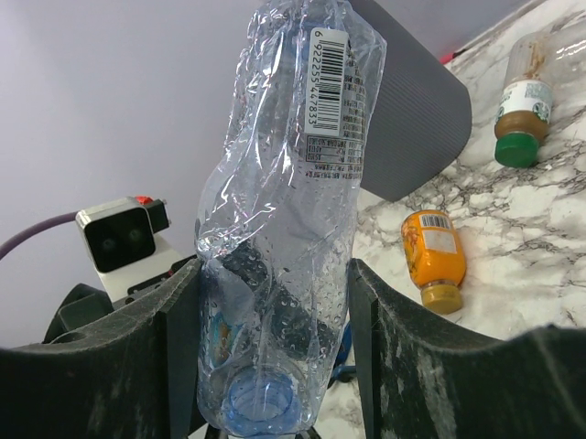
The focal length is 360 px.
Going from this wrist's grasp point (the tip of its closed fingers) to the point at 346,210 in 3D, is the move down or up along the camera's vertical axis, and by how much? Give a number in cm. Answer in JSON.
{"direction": "up", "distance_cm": 2.4}

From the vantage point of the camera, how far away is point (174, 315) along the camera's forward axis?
0.316ft

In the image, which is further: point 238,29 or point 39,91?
point 238,29

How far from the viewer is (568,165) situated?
0.358 metres

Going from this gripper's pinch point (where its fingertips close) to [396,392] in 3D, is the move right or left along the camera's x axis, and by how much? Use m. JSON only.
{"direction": "right", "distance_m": 0.026}

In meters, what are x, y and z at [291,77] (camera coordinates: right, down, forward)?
(-0.002, -0.052, 0.129)

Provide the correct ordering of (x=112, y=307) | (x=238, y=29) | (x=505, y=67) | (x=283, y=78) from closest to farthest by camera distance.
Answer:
(x=283, y=78), (x=112, y=307), (x=505, y=67), (x=238, y=29)

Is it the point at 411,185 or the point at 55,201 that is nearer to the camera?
the point at 411,185

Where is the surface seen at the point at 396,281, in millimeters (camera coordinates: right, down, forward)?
(146, 85, 518)

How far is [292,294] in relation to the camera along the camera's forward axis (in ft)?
0.421

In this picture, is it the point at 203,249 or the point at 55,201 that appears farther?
the point at 55,201

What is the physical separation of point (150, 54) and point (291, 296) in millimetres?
768

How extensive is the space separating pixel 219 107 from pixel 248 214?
2.318 ft

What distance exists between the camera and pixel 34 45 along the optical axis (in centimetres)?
66.0

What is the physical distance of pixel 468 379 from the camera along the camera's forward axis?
47mm

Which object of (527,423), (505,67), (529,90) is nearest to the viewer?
(527,423)

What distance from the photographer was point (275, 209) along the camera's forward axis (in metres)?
0.129

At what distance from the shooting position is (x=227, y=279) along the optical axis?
12.6cm

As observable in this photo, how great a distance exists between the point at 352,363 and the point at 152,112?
608mm

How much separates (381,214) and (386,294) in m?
0.570

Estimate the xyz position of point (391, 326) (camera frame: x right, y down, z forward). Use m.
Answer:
(0.021, 0.023, 0.080)

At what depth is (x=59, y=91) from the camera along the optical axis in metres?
0.672

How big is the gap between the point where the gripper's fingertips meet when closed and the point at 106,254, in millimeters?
155

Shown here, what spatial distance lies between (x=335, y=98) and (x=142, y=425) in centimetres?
11.6

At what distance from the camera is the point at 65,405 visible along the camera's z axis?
0.183 ft

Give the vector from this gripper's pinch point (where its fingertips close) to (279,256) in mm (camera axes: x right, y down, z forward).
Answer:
(0, -7, -21)

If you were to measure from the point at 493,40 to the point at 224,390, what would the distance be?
0.697m
